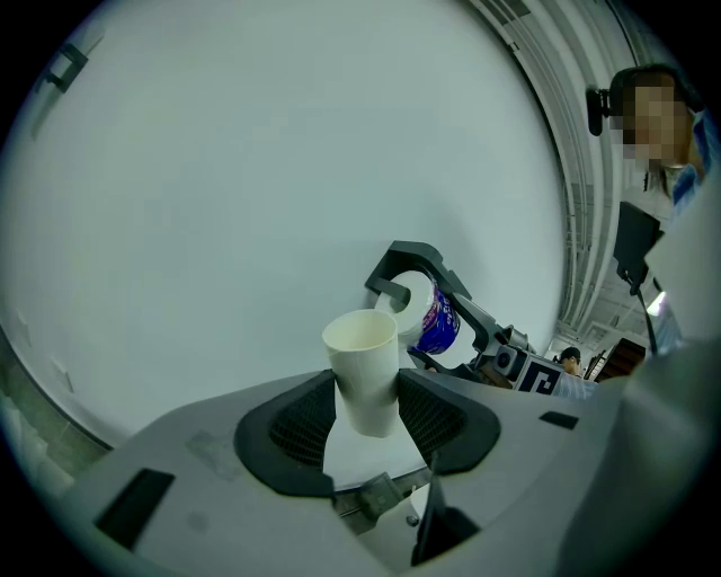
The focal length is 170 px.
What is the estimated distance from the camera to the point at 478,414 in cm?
4.4

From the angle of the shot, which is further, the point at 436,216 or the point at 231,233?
the point at 436,216

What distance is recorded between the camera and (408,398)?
82 millimetres

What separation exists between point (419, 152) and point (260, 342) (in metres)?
0.454

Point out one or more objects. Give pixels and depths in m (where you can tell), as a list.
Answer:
- holder [404, 260]
- tube [366, 371]: 0.081 m

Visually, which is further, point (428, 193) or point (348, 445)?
point (348, 445)

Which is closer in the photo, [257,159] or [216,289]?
[257,159]

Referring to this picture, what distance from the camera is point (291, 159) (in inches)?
7.89

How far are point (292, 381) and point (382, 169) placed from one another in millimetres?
316

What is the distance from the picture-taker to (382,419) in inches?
3.81

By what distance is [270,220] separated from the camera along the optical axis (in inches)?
8.51

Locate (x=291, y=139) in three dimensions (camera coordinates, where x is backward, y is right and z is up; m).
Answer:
(-0.190, -0.105, 0.218)

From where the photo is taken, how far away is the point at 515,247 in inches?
20.21

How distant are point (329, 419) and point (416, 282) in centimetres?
19.7

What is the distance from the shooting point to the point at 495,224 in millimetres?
420

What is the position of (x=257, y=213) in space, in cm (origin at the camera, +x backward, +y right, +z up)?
(-20.6, -14.9, 10.5)

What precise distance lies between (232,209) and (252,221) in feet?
0.114

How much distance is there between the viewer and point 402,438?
541 mm
